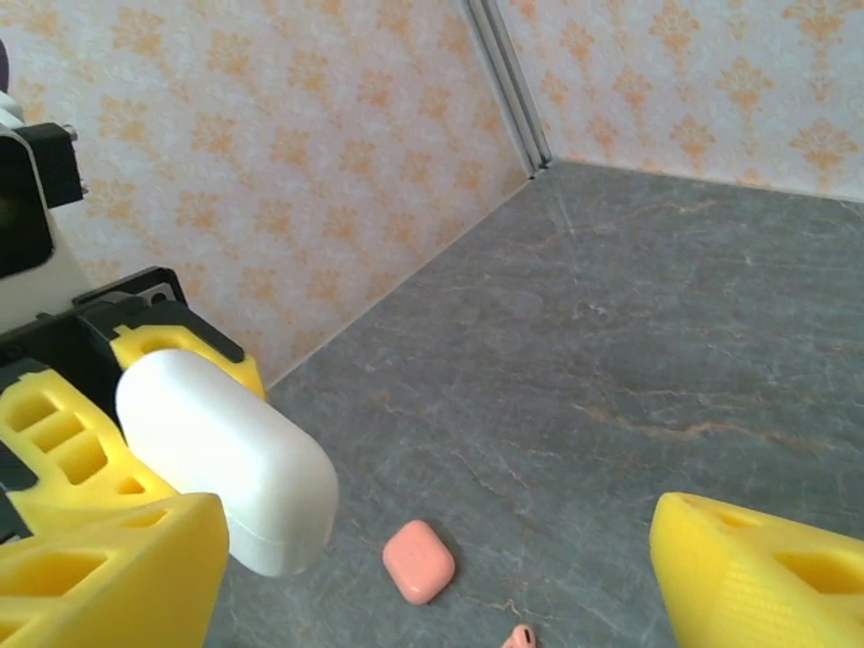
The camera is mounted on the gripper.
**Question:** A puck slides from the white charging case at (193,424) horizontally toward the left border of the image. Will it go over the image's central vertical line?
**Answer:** No.

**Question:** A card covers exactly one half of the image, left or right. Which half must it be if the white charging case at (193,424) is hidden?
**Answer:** Left.

